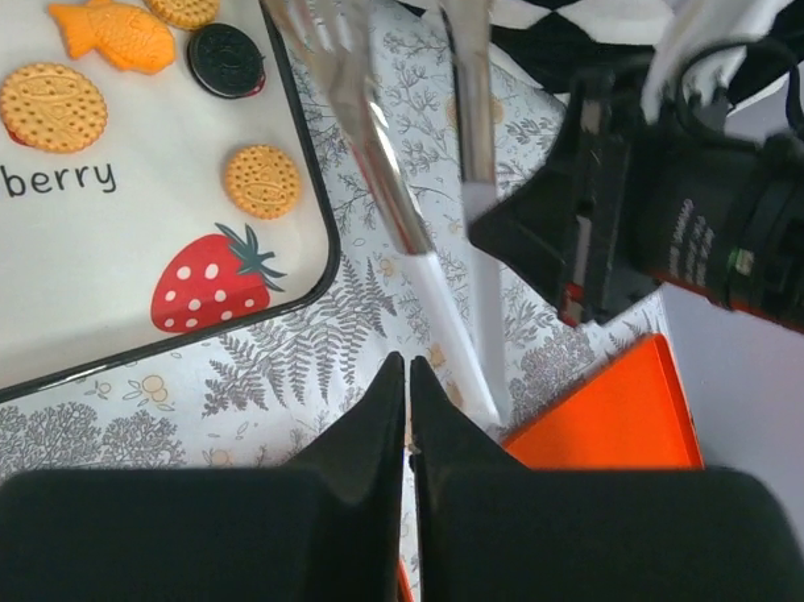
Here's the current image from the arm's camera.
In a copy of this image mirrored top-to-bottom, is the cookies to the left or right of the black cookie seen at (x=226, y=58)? left
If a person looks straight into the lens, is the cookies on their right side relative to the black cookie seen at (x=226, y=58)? yes
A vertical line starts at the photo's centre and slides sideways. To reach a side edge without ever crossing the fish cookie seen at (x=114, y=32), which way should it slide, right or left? right
